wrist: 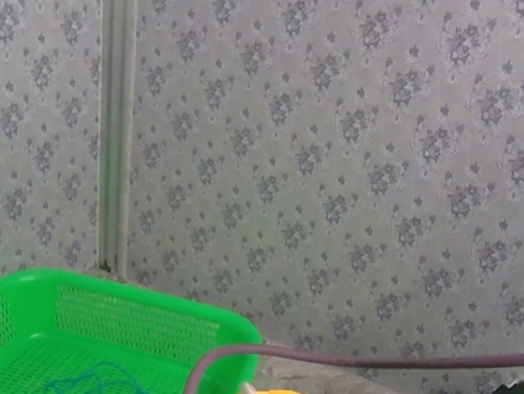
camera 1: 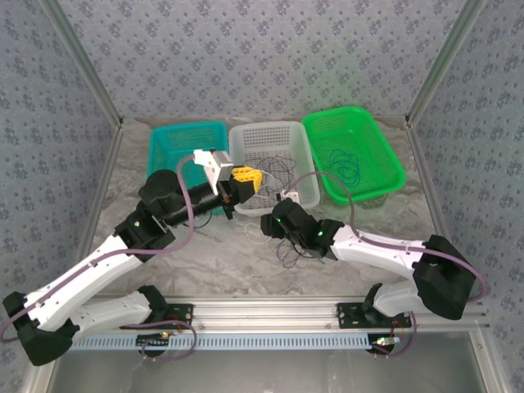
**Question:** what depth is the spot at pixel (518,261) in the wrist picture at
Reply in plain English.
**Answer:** The depth is 655 millimetres.

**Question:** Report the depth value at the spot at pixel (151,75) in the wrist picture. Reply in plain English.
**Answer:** It's about 837 millimetres away.

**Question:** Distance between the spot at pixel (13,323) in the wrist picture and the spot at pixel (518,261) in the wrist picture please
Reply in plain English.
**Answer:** Looks like 705 millimetres.

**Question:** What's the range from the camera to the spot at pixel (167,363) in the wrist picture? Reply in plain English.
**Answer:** It's about 676 millimetres away.

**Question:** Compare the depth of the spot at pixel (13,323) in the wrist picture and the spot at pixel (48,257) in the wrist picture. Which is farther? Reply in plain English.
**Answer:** Farther: the spot at pixel (48,257) in the wrist picture

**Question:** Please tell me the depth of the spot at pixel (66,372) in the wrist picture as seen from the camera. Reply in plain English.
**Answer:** 633 millimetres, roughly.

